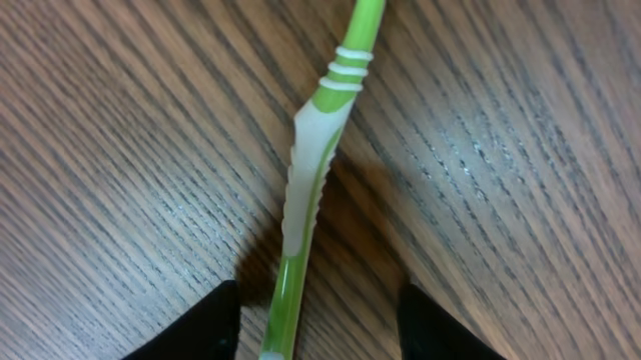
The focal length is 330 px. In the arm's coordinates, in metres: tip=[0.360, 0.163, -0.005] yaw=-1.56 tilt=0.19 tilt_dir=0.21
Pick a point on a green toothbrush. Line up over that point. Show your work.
Green toothbrush: at (322, 116)
Spot straight below the gripper: (319, 290)
Gap right in the picture ≈ 0.002 m
Gap up in the picture ≈ 0.052 m
Picture right, in the arm's axes = (cos(yaw), sin(yaw)) = (cos(-1.56), sin(-1.56)) = (0.011, -1.000)
Picture up, in the arm's axes = (-sin(yaw), cos(yaw)) = (1.000, 0.011)
Move = gap right × picture right + gap up × picture up = 0.002 × (0.011, -1.000) + 0.052 × (1.000, 0.011) = (0.052, -0.001) m
Goal = tip + move = (0.360, 0.163) + (0.052, -0.001) = (0.412, 0.162) m
Length of the move = √(0.052² + (-0.001)²) = 0.052 m
Lined up to begin with (within 0.02 m)? 0.052 ≥ 0.02, so no
